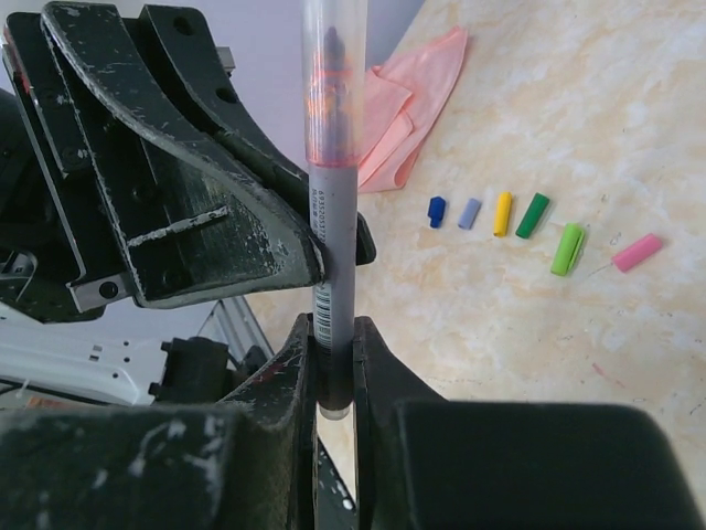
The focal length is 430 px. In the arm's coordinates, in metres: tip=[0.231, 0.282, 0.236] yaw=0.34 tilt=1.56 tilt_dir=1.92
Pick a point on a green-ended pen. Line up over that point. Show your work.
Green-ended pen: at (571, 237)
Spot straight below the gripper: (342, 327)
Error right in the image ≈ 0.043 m
Error up in the image ≈ 0.150 m
Image right, in the arm's axes = (cos(yaw), sin(yaw)) = (cos(0.34), sin(0.34)) = (0.943, 0.333)
Image up, in the arm's axes = (-sin(yaw), cos(yaw)) = (-0.333, 0.943)
Move = error right * image right + error up * image up = 0.043 * (0.943, 0.333) + 0.150 * (-0.333, 0.943) = (-0.009, 0.156) m
New position = tip + move = (0.231, 0.282) + (-0.009, 0.156) = (0.222, 0.438) m
Length of the move = sqrt((-0.009)^2 + 0.156^2) = 0.156 m
Already lined up (within 0.02 m)? 0.156 >= 0.02, so no
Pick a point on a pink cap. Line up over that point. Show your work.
Pink cap: at (648, 245)
Spot straight below the gripper: (342, 327)
Error right in the image ≈ 0.084 m
Error up in the image ≈ 0.118 m
Image right, in the arm's axes = (cos(yaw), sin(yaw)) = (cos(0.34), sin(0.34)) = (0.943, 0.333)
Image up, in the arm's axes = (-sin(yaw), cos(yaw)) = (-0.333, 0.943)
Move = error right * image right + error up * image up = 0.084 * (0.943, 0.333) + 0.118 * (-0.333, 0.943) = (0.040, 0.139) m
New position = tip + move = (0.231, 0.282) + (0.040, 0.139) = (0.271, 0.421) m
Length of the move = sqrt(0.040^2 + 0.139^2) = 0.145 m
Already lined up (within 0.02 m)? 0.145 >= 0.02, so no
